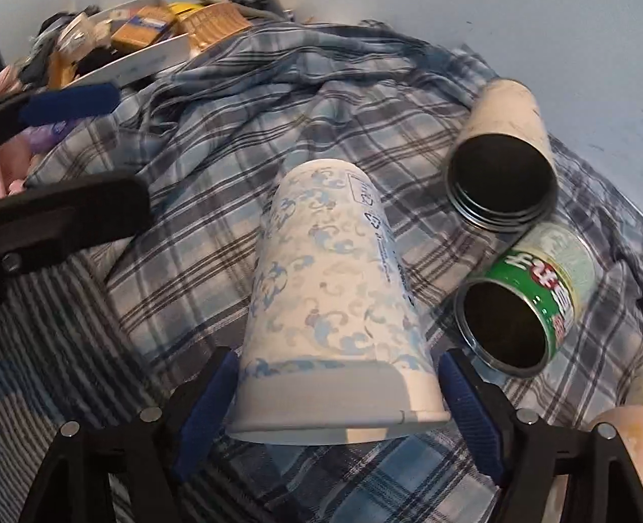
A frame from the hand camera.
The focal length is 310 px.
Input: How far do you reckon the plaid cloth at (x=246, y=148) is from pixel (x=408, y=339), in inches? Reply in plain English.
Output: ~8.9 inches
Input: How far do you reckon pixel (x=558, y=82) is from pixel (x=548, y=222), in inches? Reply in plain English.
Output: ~10.1 inches
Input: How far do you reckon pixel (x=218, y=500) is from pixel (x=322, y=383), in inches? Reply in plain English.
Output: ~4.2 inches
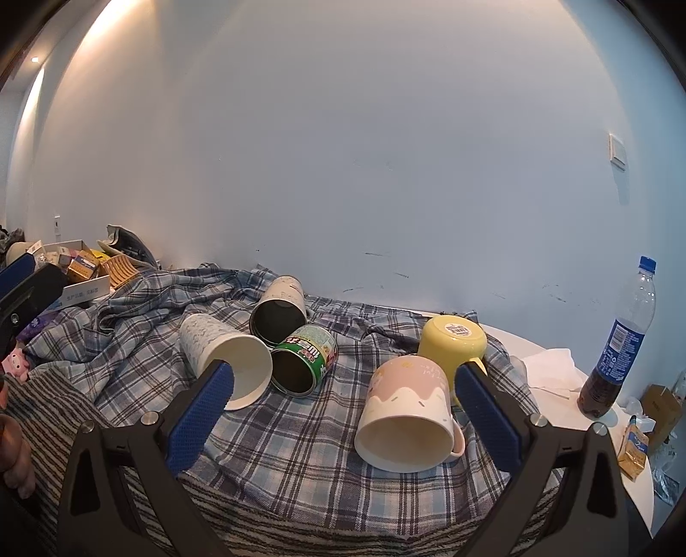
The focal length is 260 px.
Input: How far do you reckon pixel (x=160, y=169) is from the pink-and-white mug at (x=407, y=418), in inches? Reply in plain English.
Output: ~30.1 inches
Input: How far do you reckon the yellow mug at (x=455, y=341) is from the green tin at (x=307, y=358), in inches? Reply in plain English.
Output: ~6.3 inches
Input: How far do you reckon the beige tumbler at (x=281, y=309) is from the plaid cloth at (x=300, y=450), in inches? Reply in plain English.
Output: ~8.3 inches
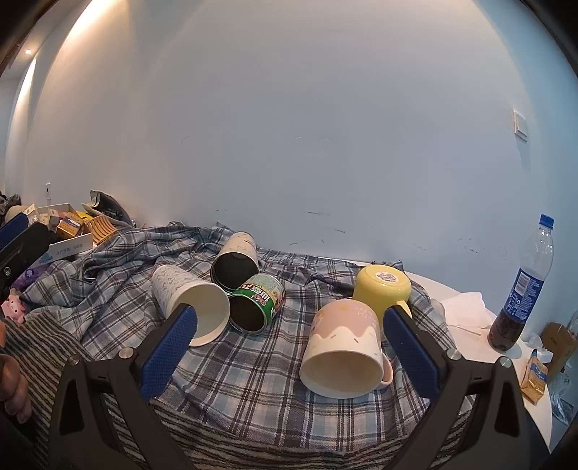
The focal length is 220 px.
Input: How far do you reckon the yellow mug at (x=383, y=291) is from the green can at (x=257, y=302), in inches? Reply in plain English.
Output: ~6.4 inches
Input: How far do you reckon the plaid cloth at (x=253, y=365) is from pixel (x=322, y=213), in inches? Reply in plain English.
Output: ~15.7 inches
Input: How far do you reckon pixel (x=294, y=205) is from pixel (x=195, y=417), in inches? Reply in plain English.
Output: ~19.1 inches
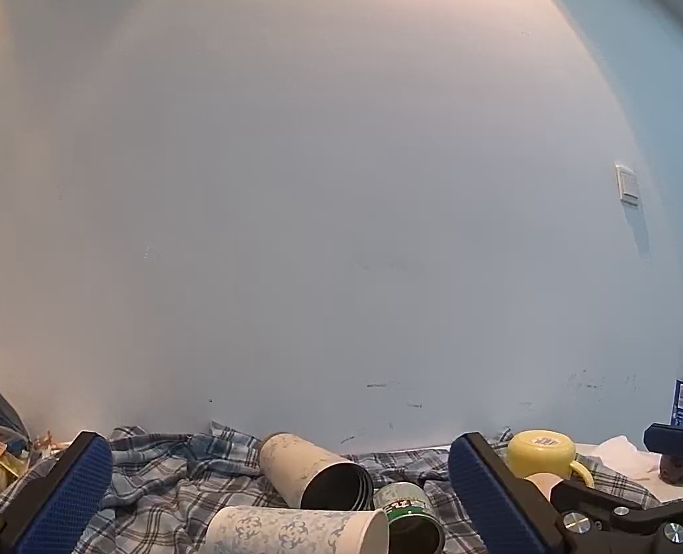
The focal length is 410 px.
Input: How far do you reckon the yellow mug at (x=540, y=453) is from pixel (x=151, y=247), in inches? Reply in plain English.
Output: ~22.4 inches
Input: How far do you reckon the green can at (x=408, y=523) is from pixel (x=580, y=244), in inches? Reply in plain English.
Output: ~27.8 inches
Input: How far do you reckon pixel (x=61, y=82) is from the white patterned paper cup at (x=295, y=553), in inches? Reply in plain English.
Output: ~29.1 inches
